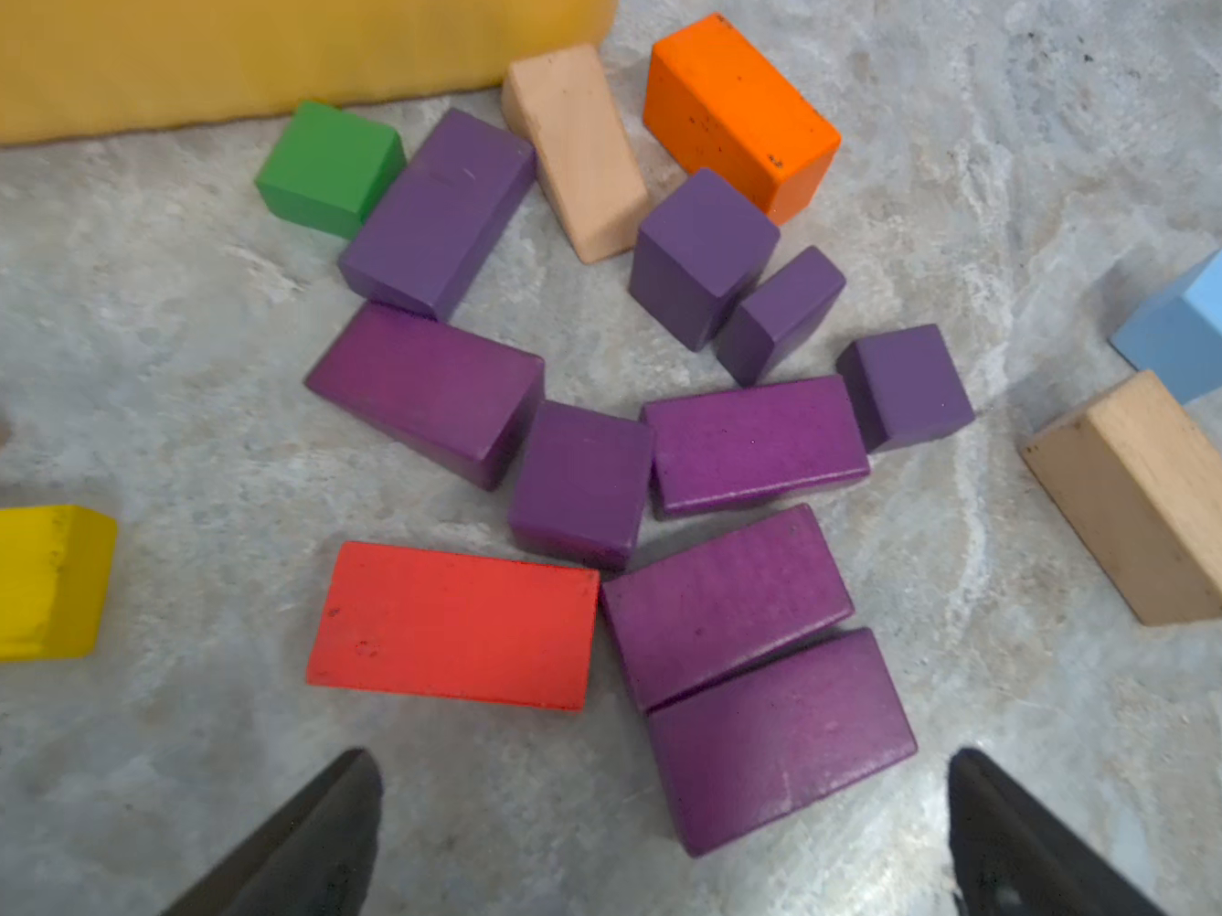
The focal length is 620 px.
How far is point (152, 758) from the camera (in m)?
0.14
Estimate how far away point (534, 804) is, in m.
0.14
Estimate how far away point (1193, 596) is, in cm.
16.6
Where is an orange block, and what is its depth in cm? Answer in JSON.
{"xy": [738, 112], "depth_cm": 19.6}
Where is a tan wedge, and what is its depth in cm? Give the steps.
Location: (579, 152)
Opposite edges: (539, 55), (616, 254)
Span in the image = sqrt((616 - 539)**2 + (254 - 55)**2) = 213 px
Actual span ~ 6.9 cm
Depth = focal length * actual span / span in the image = 620 * 6.9 / 213 = 20.1 cm
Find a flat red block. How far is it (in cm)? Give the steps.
Location: (454, 626)
Opposite edges: (323, 612), (591, 642)
Span in the image = sqrt((591 - 323)**2 + (642 - 612)**2) = 270 px
Actual span ~ 6.1 cm
Depth = focal length * actual span / span in the image = 620 * 6.1 / 270 = 14.0 cm
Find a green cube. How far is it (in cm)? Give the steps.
Location: (326, 167)
Opposite edges: (298, 224), (362, 118)
Span in the image = sqrt((362 - 298)**2 + (224 - 118)**2) = 124 px
Actual span ~ 3.6 cm
Depth = focal length * actual span / span in the image = 620 * 3.6 / 124 = 18.0 cm
